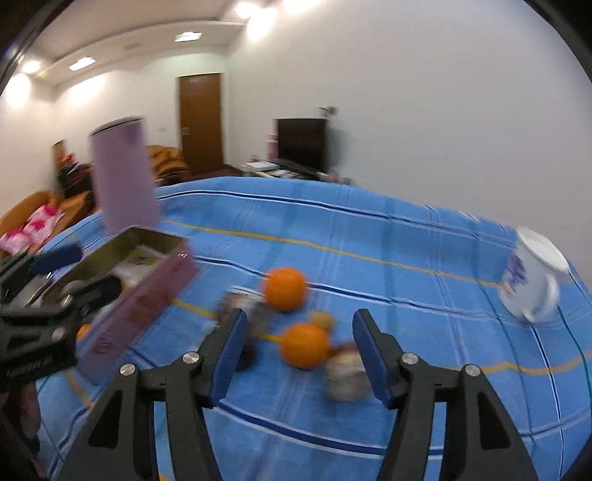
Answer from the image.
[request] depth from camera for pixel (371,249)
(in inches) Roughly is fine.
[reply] That's 12 in.
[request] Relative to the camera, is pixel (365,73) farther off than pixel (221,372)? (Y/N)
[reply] Y
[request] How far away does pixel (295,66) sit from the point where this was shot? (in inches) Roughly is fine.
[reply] 66 in, roughly.
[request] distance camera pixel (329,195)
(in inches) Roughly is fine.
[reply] Somewhere near 14 in.
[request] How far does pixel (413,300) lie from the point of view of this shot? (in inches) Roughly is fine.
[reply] Somewhere near 9 in.
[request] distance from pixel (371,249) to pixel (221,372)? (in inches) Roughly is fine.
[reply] Estimated: 11 in.
